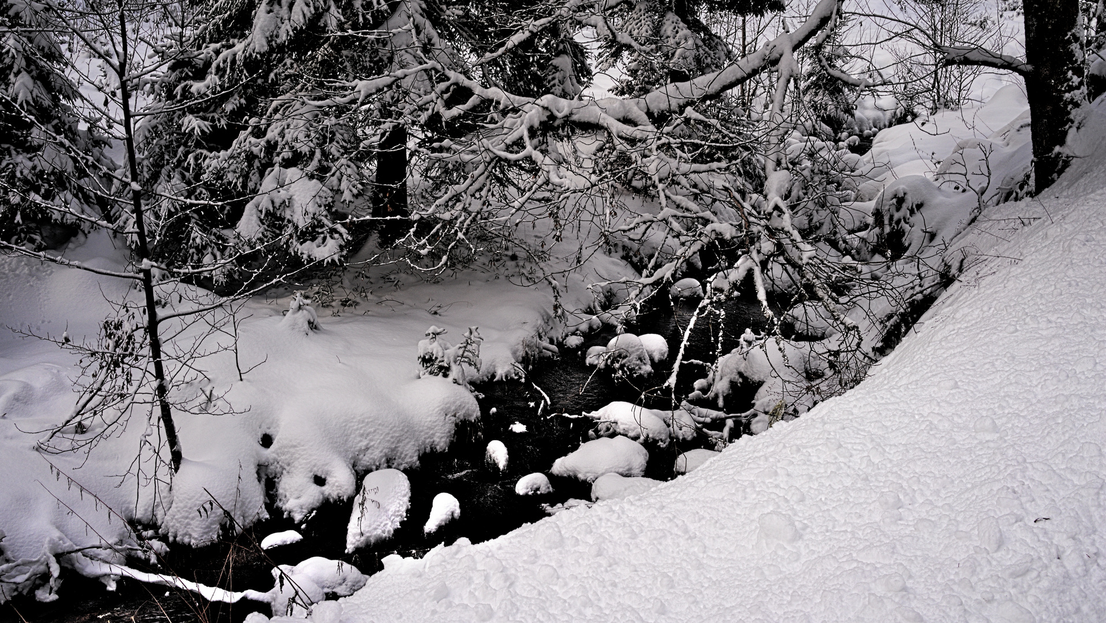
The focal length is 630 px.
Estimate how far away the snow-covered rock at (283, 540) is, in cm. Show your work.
Edges: (260, 546), (302, 536)
Actual span ~ 38.9 cm
Apparent span = sqrt((302 - 260)**2 + (546 - 536)**2) = 43 px
Depth = focal length * actual span / apparent span = 630 * 38.9 / 43 = 569.9 cm
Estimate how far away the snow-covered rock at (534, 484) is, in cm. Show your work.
Edges: (515, 488), (551, 485)
Actual span ~ 36.7 cm
Apparent span = sqrt((551 - 515)**2 + (488 - 485)**2) = 36 px
Depth = focal length * actual span / apparent span = 630 * 36.7 / 36 = 642.2 cm
